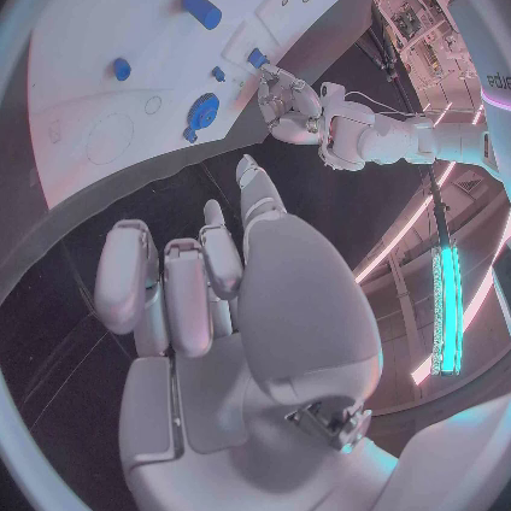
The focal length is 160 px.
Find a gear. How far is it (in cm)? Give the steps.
Pixel: (203, 110)
Endpoints: (185, 139), (214, 96)
Apparent size = sqrt((214 - 185)^2 + (139 - 96)^2) = 52 px
Physical size: about 7.9 cm
Depth = focal length * physical size / apparent size = 160 * 7.9 / 52 = 24.3 cm
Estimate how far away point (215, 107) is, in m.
0.243
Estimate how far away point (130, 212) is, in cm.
58.5
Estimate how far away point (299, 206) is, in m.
1.115
